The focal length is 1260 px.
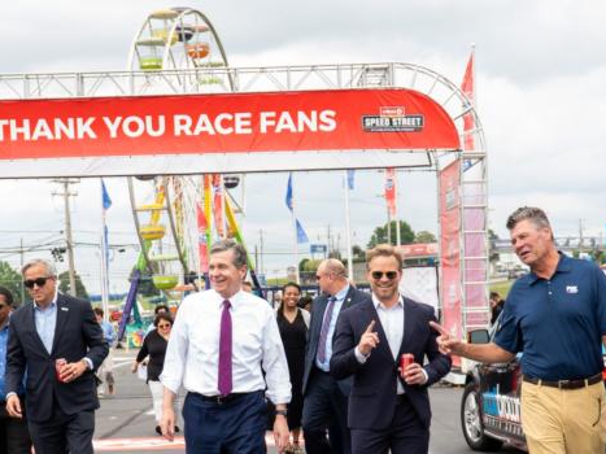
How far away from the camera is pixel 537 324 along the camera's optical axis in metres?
6.08

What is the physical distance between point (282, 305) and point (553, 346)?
575 cm

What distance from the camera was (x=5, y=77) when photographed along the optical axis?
2026 cm

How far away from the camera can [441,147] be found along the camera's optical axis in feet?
66.0

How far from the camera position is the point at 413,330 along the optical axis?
264 inches

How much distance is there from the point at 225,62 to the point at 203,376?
43.6 meters

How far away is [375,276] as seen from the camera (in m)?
6.68

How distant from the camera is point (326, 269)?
966cm

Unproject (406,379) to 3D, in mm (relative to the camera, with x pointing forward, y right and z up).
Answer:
(6350, 524, -769)

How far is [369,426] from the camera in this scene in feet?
21.6

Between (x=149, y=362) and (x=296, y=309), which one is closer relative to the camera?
(x=296, y=309)

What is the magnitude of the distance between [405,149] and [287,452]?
539 inches

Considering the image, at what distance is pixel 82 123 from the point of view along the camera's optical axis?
792 inches

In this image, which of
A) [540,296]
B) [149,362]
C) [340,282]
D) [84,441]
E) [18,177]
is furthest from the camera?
[18,177]

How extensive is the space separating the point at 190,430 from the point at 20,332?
198cm

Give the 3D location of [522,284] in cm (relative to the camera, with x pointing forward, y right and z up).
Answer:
(625, 109, -29)

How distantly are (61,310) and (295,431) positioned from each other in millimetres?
4006

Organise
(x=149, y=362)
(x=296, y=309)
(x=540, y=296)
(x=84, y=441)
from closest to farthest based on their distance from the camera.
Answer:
1. (x=540, y=296)
2. (x=84, y=441)
3. (x=296, y=309)
4. (x=149, y=362)

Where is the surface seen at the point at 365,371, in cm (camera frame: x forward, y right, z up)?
(668, 33, -77)

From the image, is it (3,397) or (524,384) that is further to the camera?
(3,397)

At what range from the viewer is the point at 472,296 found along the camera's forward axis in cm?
2061

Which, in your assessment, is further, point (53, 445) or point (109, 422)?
point (109, 422)

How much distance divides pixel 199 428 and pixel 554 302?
6.23 ft
